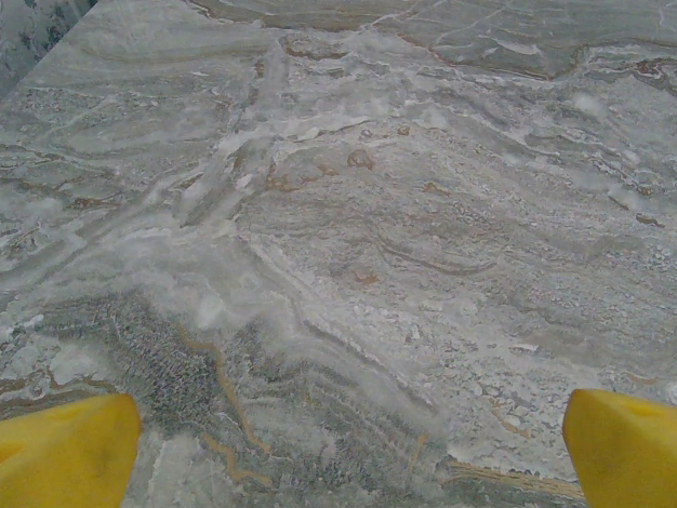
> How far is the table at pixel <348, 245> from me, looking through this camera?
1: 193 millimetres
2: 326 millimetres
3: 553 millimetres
1
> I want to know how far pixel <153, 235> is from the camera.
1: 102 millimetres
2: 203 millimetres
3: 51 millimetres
2
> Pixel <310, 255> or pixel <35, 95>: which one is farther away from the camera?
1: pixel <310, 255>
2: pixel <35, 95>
2
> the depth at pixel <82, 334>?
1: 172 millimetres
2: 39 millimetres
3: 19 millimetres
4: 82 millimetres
1
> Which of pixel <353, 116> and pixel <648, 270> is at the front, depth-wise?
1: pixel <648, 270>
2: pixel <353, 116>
1
